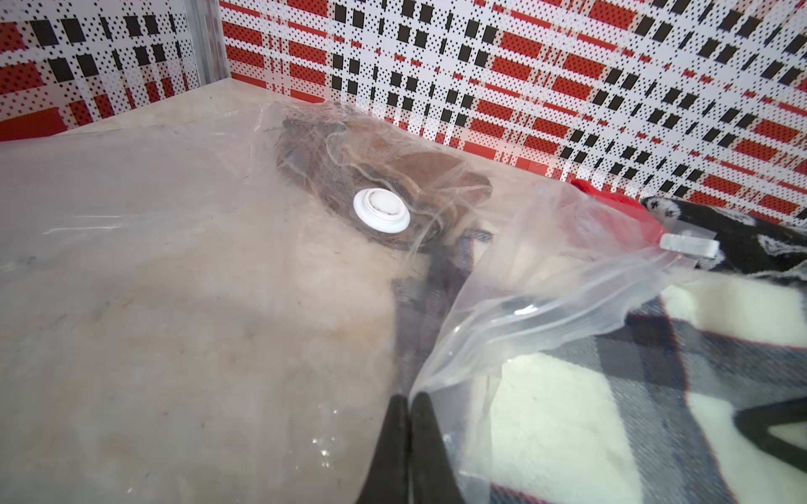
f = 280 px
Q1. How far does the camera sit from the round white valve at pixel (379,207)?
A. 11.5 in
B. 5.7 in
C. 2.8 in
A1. A

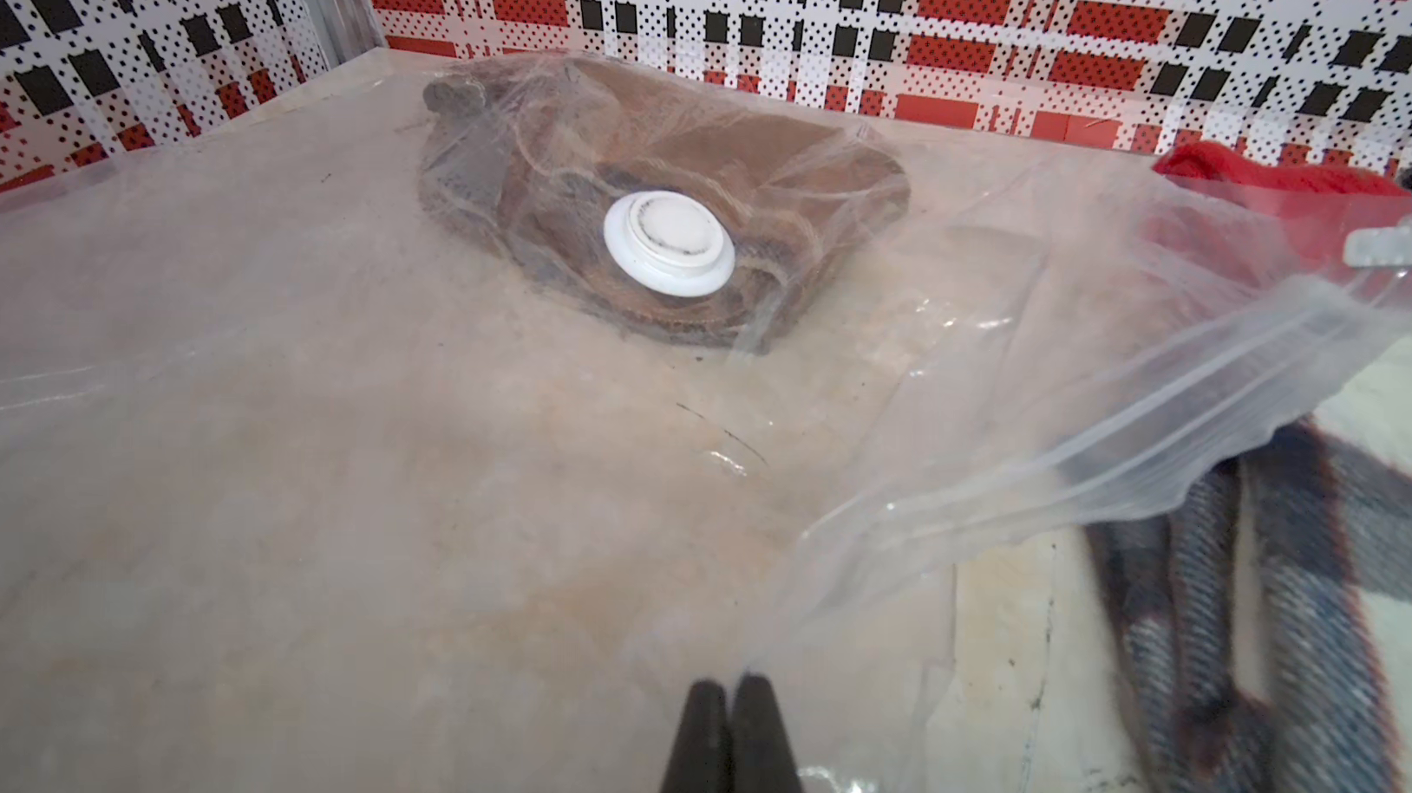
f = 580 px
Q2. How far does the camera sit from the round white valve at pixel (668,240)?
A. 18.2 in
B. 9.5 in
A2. B

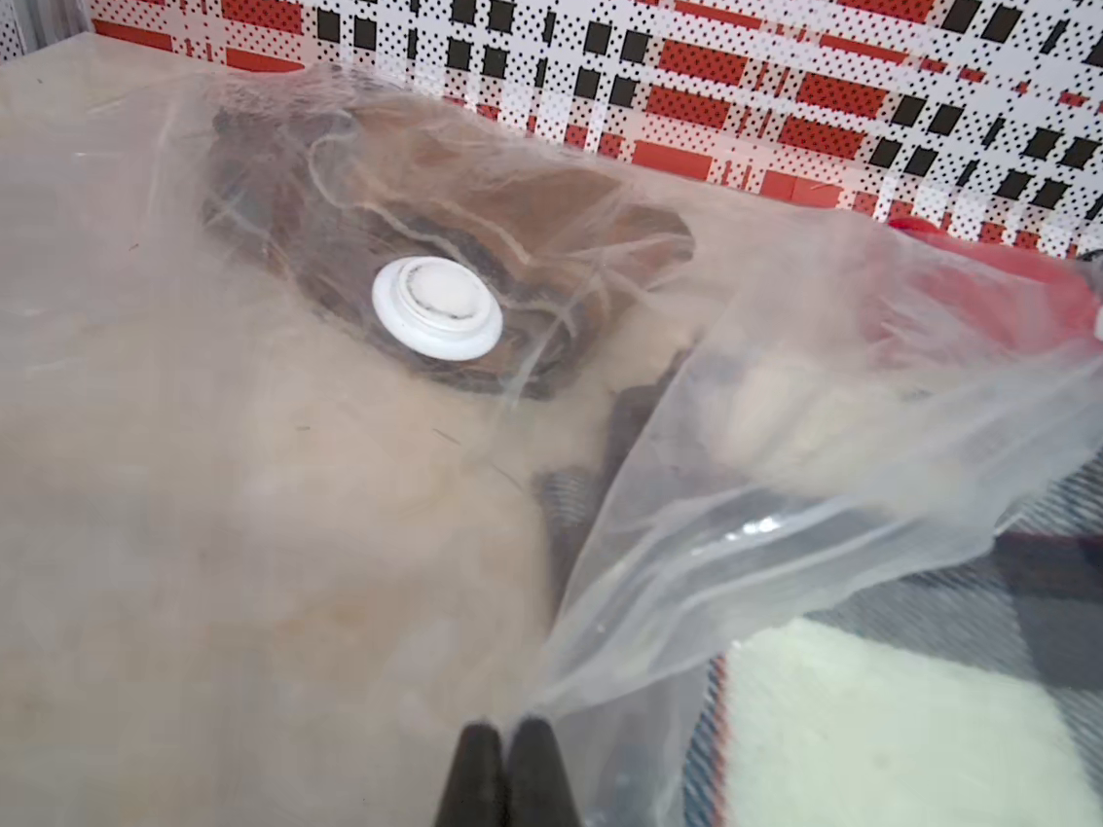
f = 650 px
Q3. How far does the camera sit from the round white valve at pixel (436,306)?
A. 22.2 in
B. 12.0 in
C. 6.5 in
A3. B

